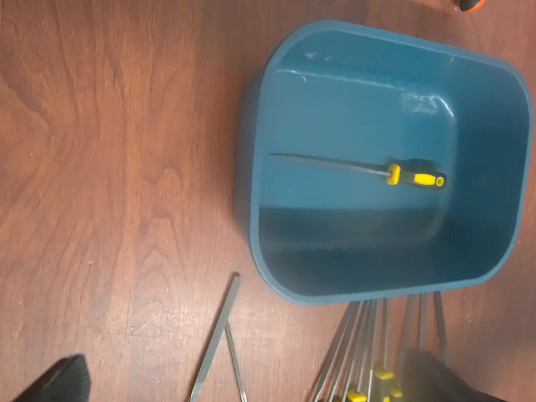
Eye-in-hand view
To center on the stored file located at 392,174, the arm must translate right.
The gripper's remaining advance to be level with the stored file located at 392,174 is 206 mm.
